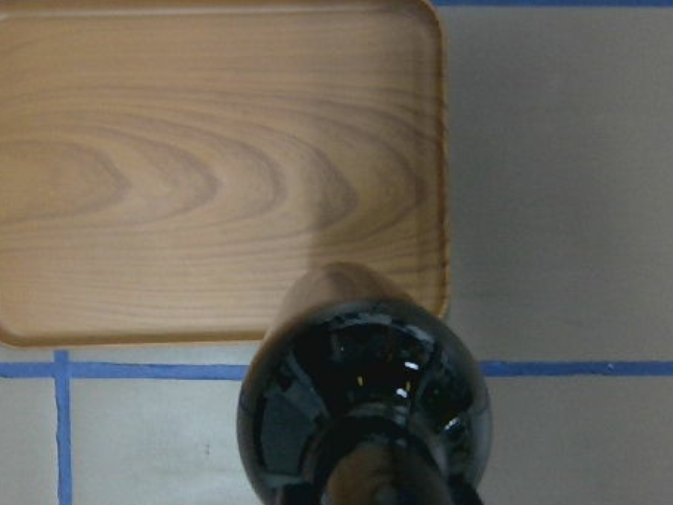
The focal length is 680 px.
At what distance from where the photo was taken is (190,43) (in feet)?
1.449

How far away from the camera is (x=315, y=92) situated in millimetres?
445

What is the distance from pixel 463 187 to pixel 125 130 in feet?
0.732

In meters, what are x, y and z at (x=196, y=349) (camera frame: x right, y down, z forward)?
(-0.093, 0.065, 0.451)

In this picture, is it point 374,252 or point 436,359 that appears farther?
point 374,252

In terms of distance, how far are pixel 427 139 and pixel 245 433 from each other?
30.1 centimetres

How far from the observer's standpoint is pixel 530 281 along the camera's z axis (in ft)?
1.498

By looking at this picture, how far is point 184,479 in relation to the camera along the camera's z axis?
1.492 ft

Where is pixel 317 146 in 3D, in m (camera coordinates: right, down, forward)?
(-0.012, -0.069, 0.446)

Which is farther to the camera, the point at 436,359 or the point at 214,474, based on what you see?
the point at 214,474

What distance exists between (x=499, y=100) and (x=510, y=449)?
0.234 meters

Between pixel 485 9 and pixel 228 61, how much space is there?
0.555ft

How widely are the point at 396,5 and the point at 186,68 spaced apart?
0.463ft

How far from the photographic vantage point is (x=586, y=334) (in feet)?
1.506

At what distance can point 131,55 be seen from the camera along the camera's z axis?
441 millimetres

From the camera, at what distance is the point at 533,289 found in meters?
0.457

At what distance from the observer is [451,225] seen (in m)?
0.453

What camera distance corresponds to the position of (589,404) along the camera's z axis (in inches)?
18.14

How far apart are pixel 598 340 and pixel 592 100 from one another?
0.523 ft

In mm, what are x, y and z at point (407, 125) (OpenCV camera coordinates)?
(46, -82, 447)
